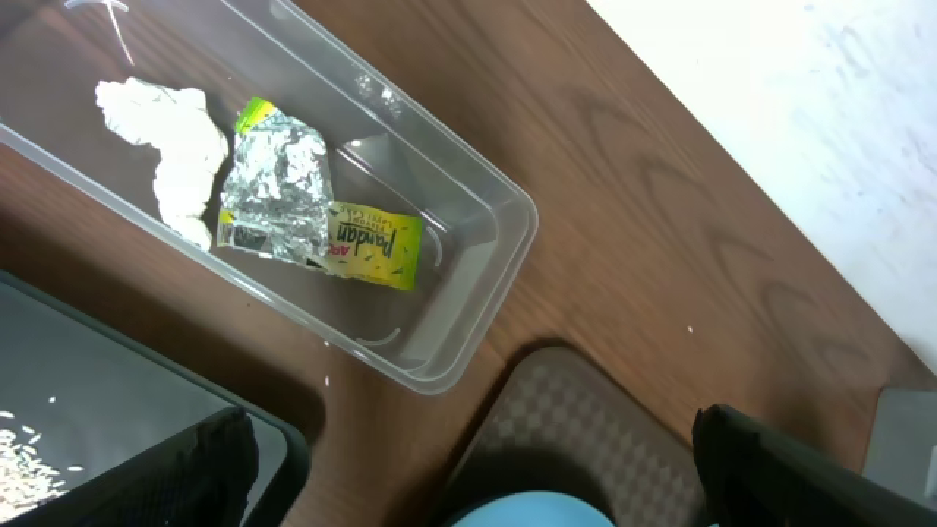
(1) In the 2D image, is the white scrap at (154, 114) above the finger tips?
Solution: Yes.
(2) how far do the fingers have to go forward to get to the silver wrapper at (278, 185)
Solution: About 8.3 inches along the axis.
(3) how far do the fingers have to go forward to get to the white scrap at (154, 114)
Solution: About 7.9 inches along the axis.
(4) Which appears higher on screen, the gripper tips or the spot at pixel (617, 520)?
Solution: The gripper tips are higher in the image.
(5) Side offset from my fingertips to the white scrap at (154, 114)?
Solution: 6.9 inches left, roughly.
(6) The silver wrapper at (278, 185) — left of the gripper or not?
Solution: Yes.
